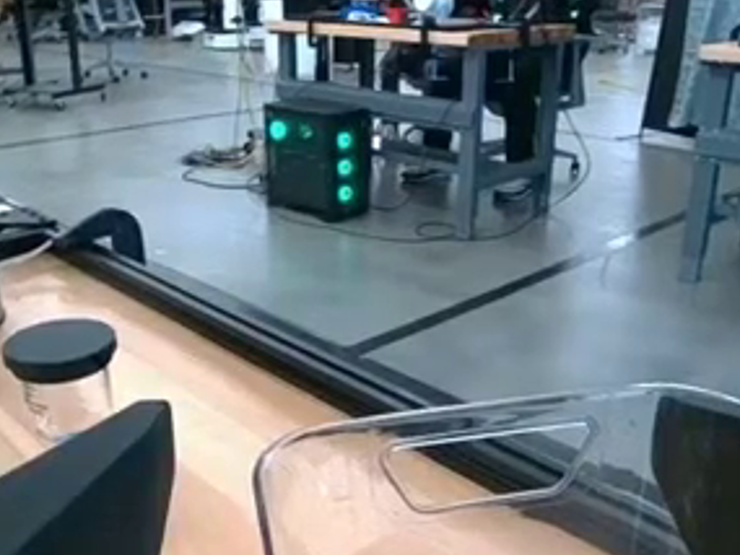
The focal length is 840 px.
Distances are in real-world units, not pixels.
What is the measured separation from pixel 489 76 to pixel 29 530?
358.2 cm

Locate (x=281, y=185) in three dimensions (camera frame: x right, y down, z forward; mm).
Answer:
(-399, -413, 3808)

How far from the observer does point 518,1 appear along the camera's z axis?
3495 millimetres

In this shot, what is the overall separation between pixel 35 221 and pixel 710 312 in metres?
2.534

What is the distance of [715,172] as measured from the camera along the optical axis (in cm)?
298.1

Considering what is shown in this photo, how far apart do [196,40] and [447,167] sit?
2.845 metres

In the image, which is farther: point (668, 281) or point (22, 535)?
point (668, 281)

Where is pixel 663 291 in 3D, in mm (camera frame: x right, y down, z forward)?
(1028, 51, 2998)

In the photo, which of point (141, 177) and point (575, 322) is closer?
point (575, 322)

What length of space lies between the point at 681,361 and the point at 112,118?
386.8cm

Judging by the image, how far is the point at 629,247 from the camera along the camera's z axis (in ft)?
11.362

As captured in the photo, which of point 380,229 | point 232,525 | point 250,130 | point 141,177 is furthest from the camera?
point 250,130

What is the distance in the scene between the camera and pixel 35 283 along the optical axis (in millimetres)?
687

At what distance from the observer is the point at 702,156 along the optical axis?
2997 mm

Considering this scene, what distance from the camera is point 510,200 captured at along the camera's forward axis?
3.986m

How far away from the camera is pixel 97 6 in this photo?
5.258 metres

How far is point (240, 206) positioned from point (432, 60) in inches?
46.55

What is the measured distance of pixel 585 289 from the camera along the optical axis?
3.023m

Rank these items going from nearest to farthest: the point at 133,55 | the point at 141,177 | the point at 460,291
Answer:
1. the point at 460,291
2. the point at 141,177
3. the point at 133,55

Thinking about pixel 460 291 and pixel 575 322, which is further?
pixel 460 291

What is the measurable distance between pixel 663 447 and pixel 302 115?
3.574 meters

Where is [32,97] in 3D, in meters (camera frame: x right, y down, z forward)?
(-2.186, -1.167, 5.419)

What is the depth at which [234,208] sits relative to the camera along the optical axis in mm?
3961
